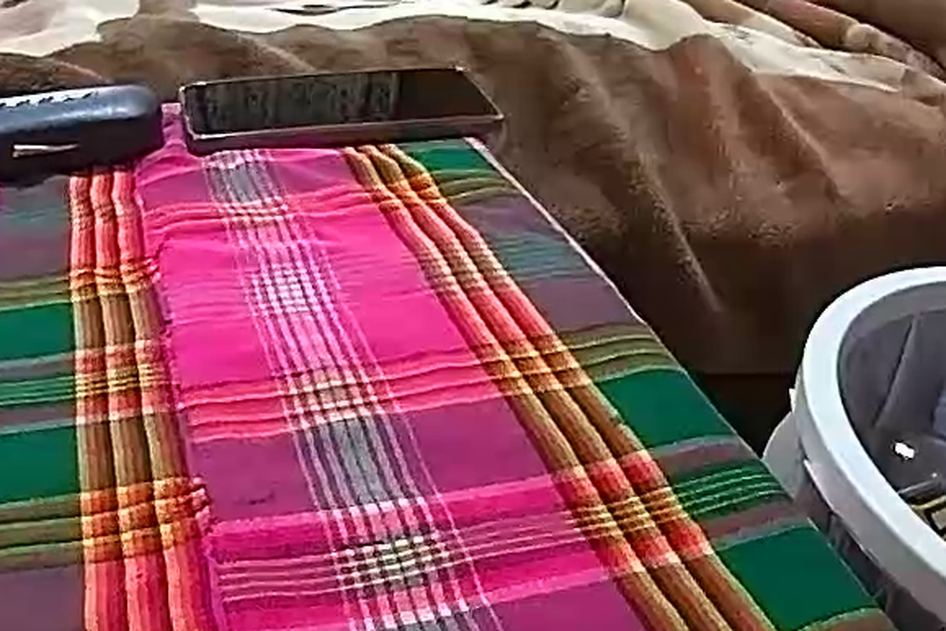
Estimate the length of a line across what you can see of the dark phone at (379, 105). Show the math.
Actual size ≈ 15.8 cm
Edges: (183, 120), (489, 98)
Size in the image = √((489 - 183)² + (120 - 98)²) = 307 px
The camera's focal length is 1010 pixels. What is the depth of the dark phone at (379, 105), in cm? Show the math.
Distance from the camera = focal length × actual size / size in the image = 1010 × 15.8 / 307 = 52.0 cm
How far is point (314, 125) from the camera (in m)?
0.47
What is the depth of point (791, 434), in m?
0.32
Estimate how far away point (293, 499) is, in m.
0.26
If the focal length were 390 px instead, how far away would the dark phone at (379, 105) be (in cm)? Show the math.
Distance from the camera = focal length × actual size / size in the image = 390 × 15.8 / 307 = 20.1 cm
